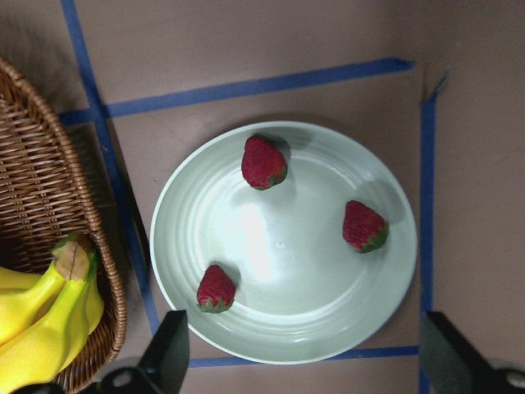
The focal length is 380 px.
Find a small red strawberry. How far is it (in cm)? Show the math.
Position in the image: (216, 291)
Opposite edges: (210, 312), (223, 271)
Apparent span = √((223 - 210)² + (312 - 271)²) = 43 px
Actual span ≈ 3.2 cm
Distance = focal length · actual span / apparent span = 380 · 3.2 / 43 = 28.3 cm
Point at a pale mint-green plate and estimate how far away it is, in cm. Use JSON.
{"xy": [312, 297], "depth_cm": 31.5}
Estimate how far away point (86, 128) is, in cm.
28.7
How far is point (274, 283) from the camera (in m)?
0.315
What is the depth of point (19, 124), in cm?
28.0
